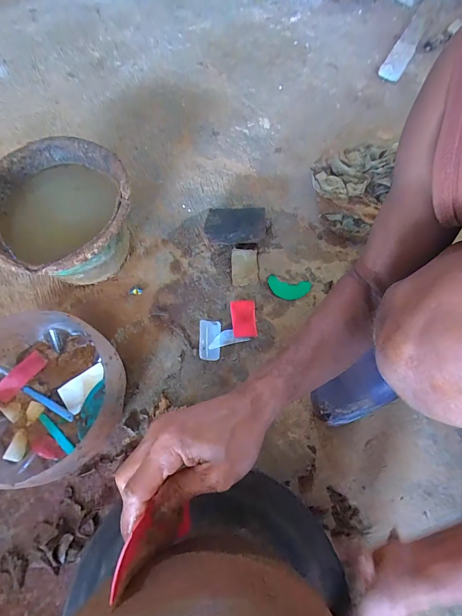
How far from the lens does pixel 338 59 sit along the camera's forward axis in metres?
0.853

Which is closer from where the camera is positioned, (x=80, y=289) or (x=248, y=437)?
(x=248, y=437)

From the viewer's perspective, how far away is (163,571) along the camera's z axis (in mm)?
238

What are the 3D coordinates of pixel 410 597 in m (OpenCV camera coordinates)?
(0.191, 0.308, 0.347)

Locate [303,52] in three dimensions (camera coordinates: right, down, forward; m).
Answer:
(0.195, -0.692, 0.882)

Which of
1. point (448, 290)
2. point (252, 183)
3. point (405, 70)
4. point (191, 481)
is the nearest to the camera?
point (448, 290)

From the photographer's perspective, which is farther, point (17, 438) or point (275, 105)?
point (275, 105)

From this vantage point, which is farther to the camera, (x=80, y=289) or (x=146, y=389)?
(x=80, y=289)

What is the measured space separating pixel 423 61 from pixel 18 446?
1.274m

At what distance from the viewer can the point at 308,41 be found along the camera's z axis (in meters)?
0.900

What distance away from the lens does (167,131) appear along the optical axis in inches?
30.97

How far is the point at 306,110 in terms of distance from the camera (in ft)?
2.632

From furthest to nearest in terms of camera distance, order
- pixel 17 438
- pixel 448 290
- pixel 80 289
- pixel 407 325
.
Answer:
1. pixel 80 289
2. pixel 17 438
3. pixel 407 325
4. pixel 448 290

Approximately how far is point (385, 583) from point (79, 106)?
1091mm

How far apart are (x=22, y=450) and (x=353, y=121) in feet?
3.177

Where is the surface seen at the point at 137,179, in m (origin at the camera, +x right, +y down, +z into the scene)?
(-0.211, -0.289, 0.735)

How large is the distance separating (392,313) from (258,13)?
108.2 centimetres

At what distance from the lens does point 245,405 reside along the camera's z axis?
288 mm

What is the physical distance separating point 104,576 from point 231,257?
527 millimetres

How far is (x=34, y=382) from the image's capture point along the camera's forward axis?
56.0cm

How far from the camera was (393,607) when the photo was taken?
34.8 centimetres

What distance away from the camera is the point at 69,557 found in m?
0.484

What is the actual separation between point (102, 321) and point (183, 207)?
299mm
